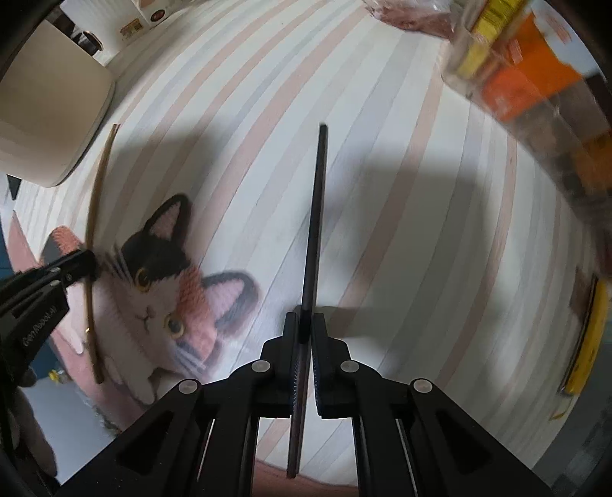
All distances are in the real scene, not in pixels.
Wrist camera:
the spot at 219,275 ↔ the spot at 376,138 distance: 16.2 cm
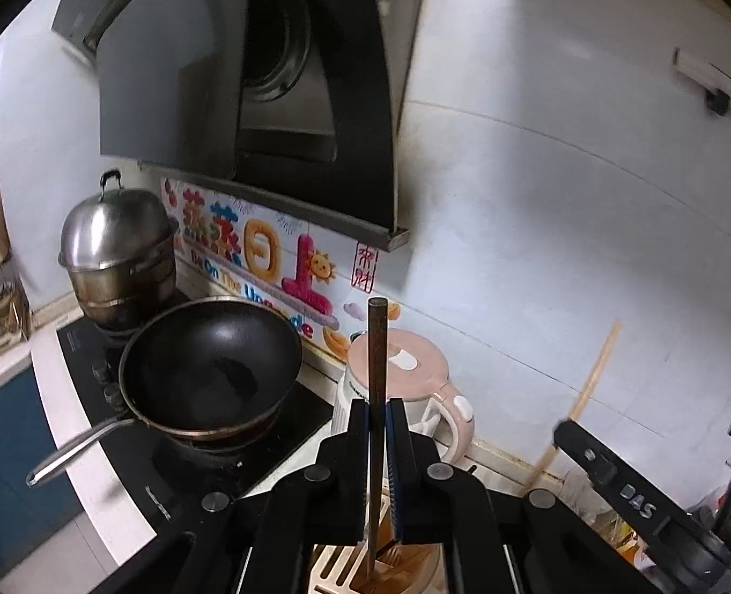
the spot at 651,264 ↔ the spot at 116,262 distance: 85.2 cm
